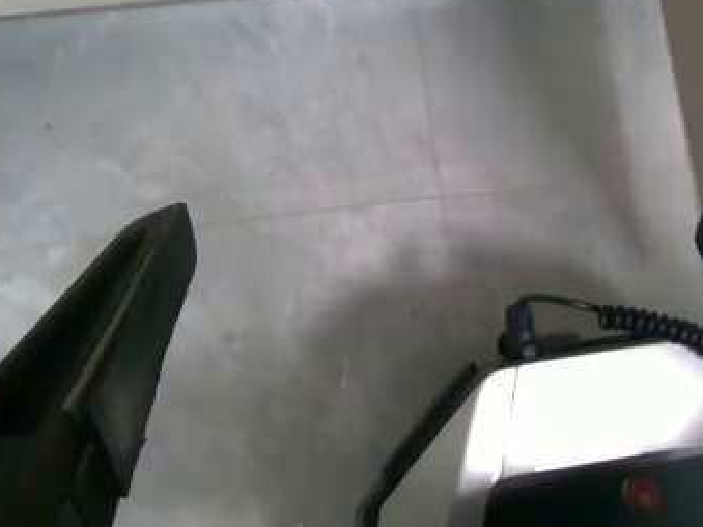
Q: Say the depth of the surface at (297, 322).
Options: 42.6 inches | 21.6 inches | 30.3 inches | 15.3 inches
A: 30.3 inches
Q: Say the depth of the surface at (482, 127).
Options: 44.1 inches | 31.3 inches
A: 31.3 inches
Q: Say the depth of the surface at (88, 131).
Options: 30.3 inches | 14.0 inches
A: 30.3 inches
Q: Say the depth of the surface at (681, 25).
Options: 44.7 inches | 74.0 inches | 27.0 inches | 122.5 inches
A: 27.0 inches
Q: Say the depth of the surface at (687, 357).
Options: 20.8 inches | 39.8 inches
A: 20.8 inches
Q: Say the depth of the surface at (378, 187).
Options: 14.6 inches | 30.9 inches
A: 30.9 inches
